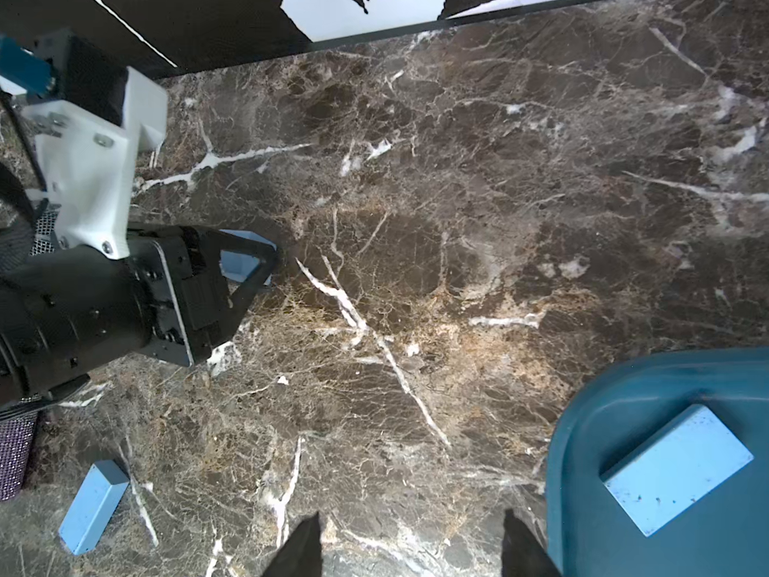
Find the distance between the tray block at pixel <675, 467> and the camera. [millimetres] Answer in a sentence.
The tray block at pixel <675, 467> has a depth from the camera of 178 mm.
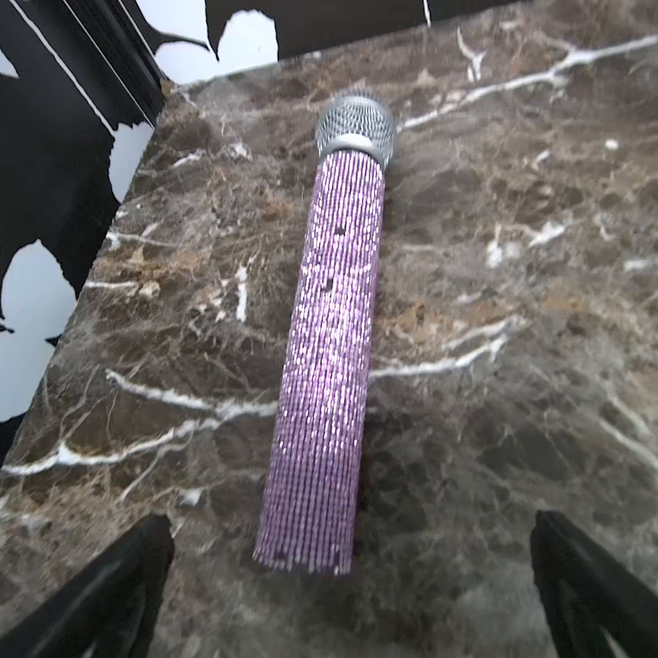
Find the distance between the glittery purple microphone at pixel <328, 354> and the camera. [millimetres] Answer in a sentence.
The glittery purple microphone at pixel <328, 354> has a depth from the camera of 151 mm.
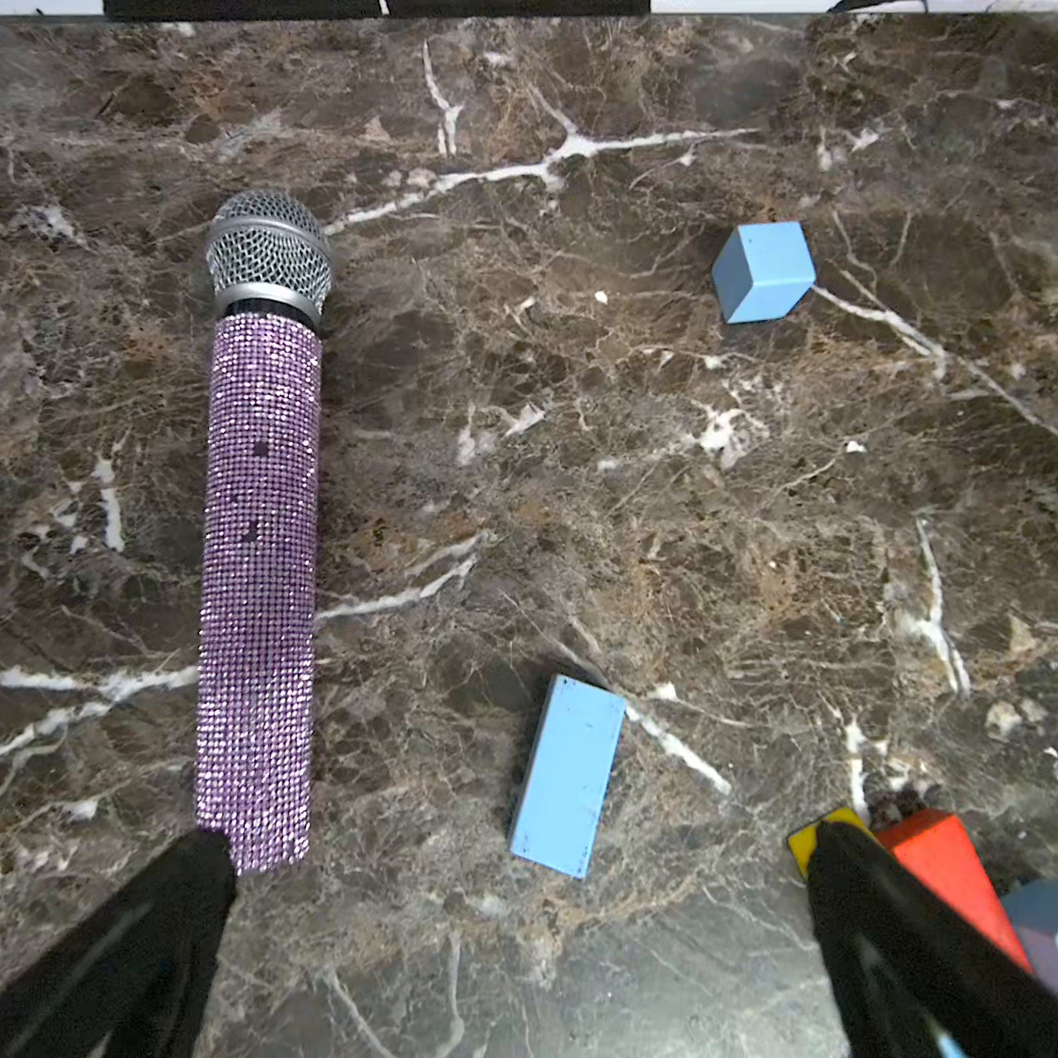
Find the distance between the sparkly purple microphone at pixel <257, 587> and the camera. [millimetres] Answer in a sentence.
The sparkly purple microphone at pixel <257, 587> has a depth from the camera of 200 mm.
